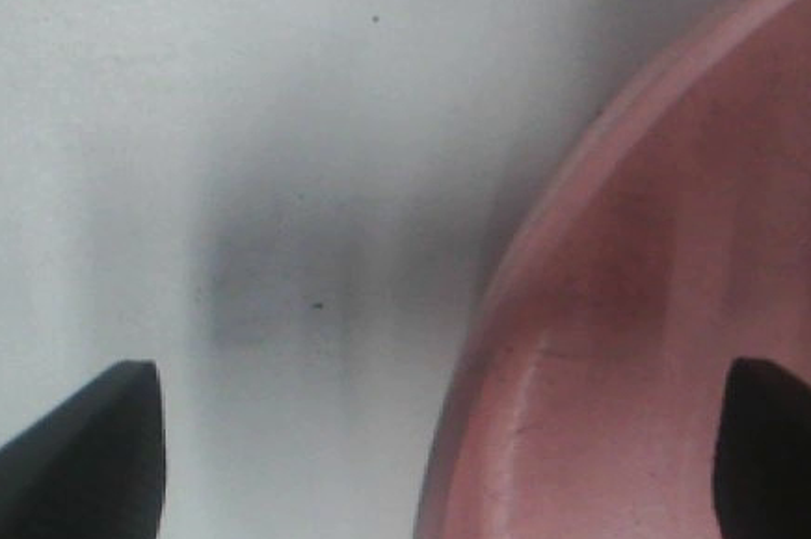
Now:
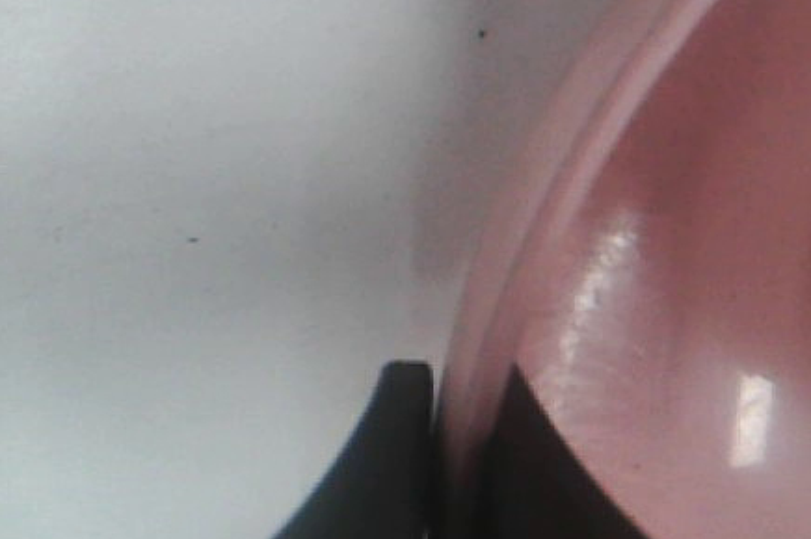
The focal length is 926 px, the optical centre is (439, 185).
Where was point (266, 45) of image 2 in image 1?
[398, 124]
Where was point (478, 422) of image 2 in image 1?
on the gripper
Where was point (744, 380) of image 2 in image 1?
out of view
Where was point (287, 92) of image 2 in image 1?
[415, 168]
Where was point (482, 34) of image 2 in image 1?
[606, 117]
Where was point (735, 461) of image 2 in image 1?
out of view
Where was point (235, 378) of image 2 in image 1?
[354, 440]
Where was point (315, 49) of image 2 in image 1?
[443, 128]
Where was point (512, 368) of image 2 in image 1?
moved
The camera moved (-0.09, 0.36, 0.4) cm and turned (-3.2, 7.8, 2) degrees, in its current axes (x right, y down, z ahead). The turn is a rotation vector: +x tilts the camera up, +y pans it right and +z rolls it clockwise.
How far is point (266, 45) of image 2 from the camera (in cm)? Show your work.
Same point in image 1: (398, 124)
Lens distortion: small
Corrected for the turn = (398, 124) rotated by (3.2, -7.8, -2) degrees = (266, 74)
Shift in y = 74 - 45 = 29 px
Pixels from centre = 74 - 185 = -111 px
Depth = (focal length * move down - pixels from centre * move ahead) / shift = (926 * 0.36 - (-111) * 0.4) / 29 = (333.36 - (-44.4)) / 29 = 377.76 / 29 = 13.0 cm
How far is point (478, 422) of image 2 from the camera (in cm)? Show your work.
Same point in image 1: it moves with the camera, so can't triangulate
Depth ~ 9.9 cm
